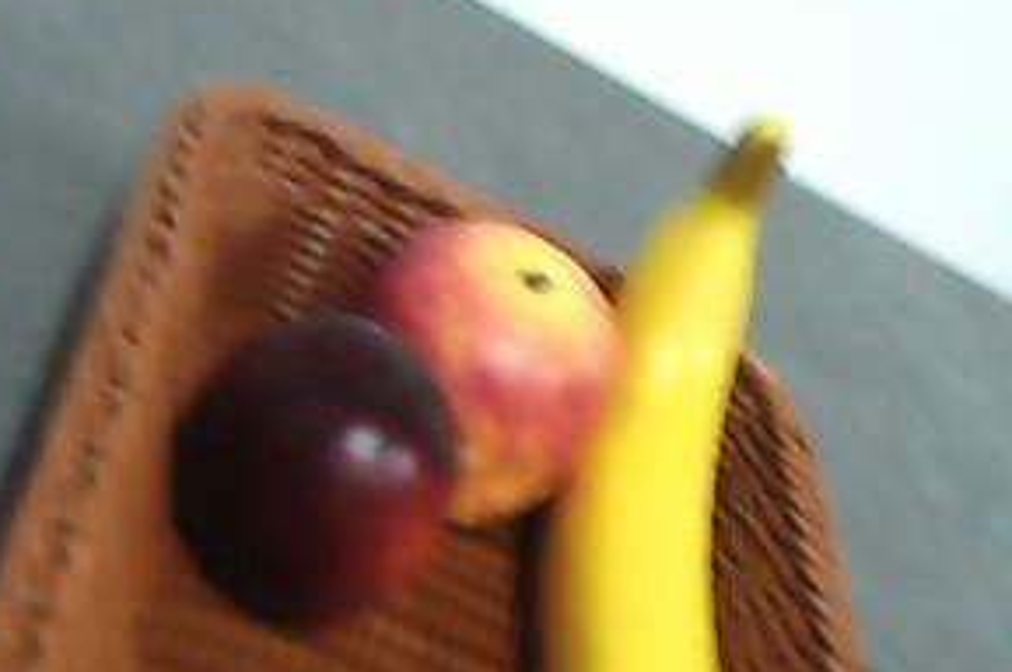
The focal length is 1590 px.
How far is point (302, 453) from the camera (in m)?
0.33
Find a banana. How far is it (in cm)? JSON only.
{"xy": [632, 670], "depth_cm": 35.6}
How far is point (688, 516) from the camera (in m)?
0.39
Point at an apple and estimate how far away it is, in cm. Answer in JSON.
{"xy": [509, 320], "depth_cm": 37.5}
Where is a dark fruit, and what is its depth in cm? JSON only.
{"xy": [313, 460], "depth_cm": 32.8}
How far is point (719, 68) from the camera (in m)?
0.76
